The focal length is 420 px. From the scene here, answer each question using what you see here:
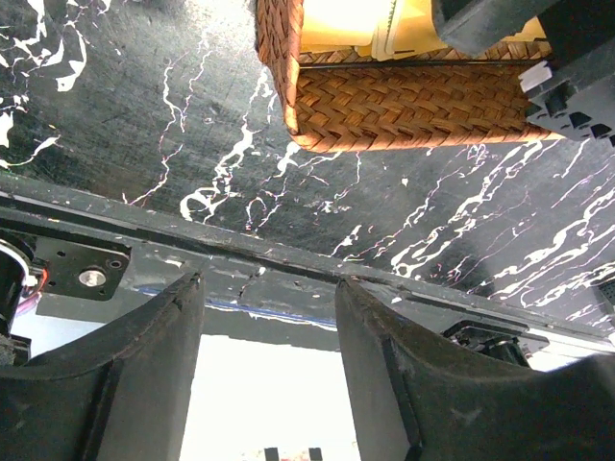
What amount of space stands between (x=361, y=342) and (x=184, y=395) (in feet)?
0.178

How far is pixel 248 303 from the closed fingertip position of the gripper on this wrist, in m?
0.274

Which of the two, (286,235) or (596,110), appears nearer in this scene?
(596,110)

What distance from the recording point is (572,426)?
0.127ft

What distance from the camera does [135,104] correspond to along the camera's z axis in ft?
0.756

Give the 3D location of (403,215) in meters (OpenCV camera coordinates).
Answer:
(0.079, -0.012, 0.356)

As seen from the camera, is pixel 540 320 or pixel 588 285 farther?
pixel 540 320

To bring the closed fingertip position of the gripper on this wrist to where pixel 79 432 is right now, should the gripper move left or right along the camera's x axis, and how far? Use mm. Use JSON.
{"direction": "left", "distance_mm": 17}

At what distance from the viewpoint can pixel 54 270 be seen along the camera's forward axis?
314 mm

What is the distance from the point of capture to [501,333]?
582mm

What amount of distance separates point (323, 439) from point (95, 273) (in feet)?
2.183

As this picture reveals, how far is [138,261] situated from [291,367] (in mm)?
279

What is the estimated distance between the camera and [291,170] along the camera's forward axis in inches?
11.52

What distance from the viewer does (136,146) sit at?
25.1 centimetres

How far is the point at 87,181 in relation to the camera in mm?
262

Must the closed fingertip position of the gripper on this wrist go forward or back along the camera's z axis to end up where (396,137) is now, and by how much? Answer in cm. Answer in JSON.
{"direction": "forward", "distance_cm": 4.2}

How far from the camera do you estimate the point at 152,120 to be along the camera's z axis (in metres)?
0.240

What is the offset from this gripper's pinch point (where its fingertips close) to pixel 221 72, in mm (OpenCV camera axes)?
(-33, -107, 80)

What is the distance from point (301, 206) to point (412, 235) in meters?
0.116

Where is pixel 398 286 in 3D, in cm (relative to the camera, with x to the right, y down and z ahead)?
(9.4, 5.9, 44.1)

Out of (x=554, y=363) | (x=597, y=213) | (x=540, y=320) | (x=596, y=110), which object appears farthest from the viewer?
(x=554, y=363)

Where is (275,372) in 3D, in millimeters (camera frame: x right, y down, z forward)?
(-43, 185, 538)

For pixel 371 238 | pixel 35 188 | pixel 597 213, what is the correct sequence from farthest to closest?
1. pixel 597 213
2. pixel 371 238
3. pixel 35 188

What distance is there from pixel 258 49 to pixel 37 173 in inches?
6.27

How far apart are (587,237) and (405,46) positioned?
0.334m

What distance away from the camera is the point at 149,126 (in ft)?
0.796

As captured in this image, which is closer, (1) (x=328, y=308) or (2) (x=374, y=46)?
(2) (x=374, y=46)
